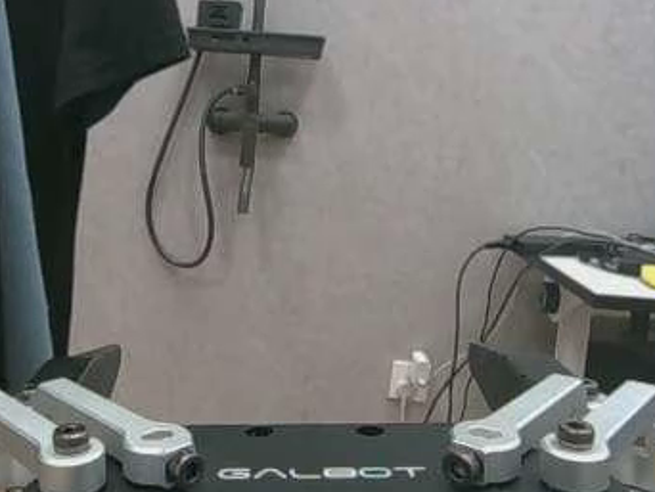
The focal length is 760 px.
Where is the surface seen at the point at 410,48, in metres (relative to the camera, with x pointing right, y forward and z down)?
(0.178, 1.614, -0.424)

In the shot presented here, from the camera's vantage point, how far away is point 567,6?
1.613 meters

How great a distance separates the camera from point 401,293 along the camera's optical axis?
5.620 feet

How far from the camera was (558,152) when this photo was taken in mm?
1670

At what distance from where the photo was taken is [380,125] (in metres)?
1.641

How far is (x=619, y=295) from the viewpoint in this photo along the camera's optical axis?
3.937ft

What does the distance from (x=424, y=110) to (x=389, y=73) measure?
108mm

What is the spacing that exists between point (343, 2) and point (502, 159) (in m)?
0.483

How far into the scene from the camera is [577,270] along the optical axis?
1.336 metres

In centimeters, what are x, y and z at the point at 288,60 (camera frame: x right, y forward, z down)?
(-8.5, 160.6, -40.2)

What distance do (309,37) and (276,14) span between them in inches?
5.32

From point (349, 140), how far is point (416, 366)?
0.522 meters

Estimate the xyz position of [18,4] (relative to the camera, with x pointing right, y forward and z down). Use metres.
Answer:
(-0.208, 0.481, -0.163)

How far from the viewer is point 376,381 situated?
1.749 meters

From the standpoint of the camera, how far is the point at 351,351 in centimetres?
173.3

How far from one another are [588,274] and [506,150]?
0.428 m

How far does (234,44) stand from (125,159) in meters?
0.371

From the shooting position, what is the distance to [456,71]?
1.628 m
